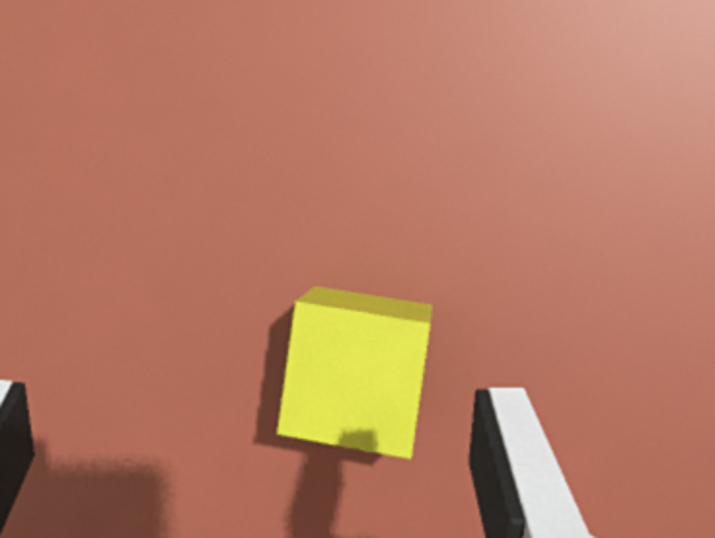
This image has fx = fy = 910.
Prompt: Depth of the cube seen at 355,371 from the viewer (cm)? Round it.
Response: Approximately 23 cm.

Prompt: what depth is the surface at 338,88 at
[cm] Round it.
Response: Approximately 26 cm.

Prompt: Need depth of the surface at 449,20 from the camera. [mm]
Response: Approximately 252 mm.

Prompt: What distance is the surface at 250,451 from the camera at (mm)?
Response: Approximately 270 mm.

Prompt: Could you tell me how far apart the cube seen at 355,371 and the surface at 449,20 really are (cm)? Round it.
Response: Approximately 10 cm.

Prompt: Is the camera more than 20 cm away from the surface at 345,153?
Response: Yes.

